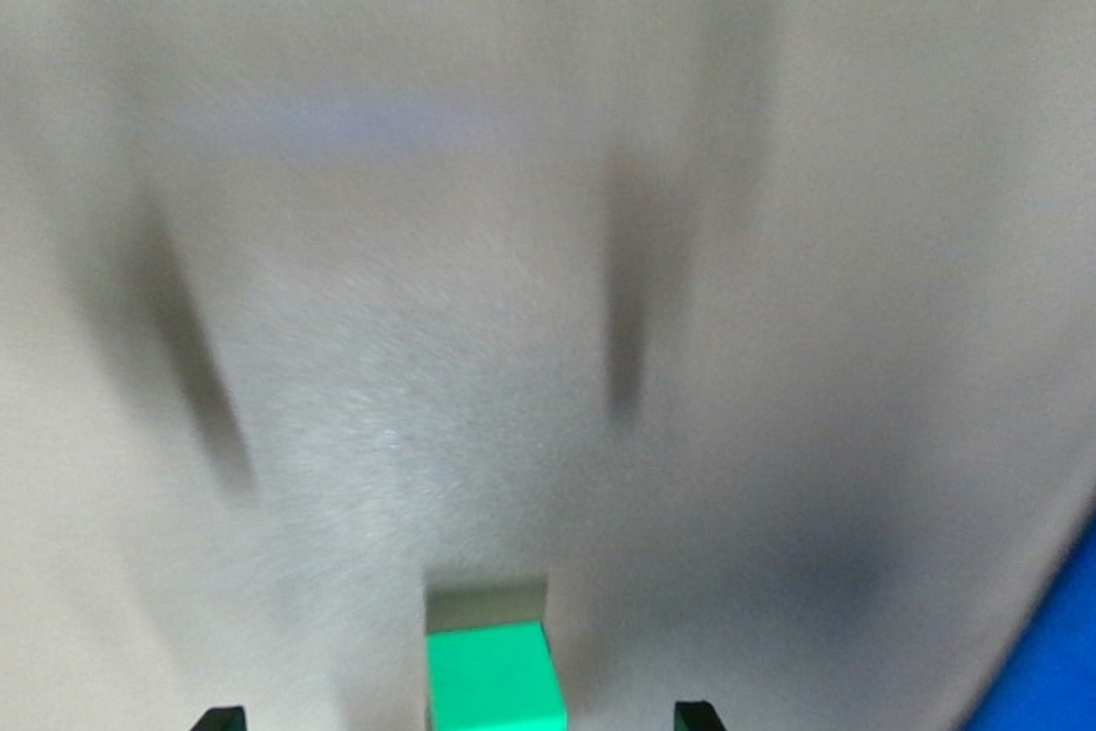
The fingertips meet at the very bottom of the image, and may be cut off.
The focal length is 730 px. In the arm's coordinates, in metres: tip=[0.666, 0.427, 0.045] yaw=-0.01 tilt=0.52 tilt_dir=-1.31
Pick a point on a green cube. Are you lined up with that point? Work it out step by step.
Green cube: pixel (498, 718)
Spot straight below the gripper: (442, 568)
Offset right in the image ≈ 0.010 m
Offset up in the image ≈ -0.027 m
Image right, in the arm's axes = (cos(yaw), sin(yaw)) = (cos(-0.01), sin(-0.01)) = (1.000, -0.010)
Image up, in the arm's axes = (-sin(yaw), cos(yaw)) = (0.010, 1.000)
Move = offset right × image right + offset up × image up = 0.010 × (1.000, -0.010) + (-0.027) × (0.010, 1.000) = (0.010, -0.027) m
Goal = tip + move = (0.666, 0.427) + (0.010, -0.027) = (0.676, 0.400) m
Length of the move = √(0.010² + (-0.027)²) = 0.029 m
Lined up (within 0.02 m)? 0.029 ≥ 0.02, so no
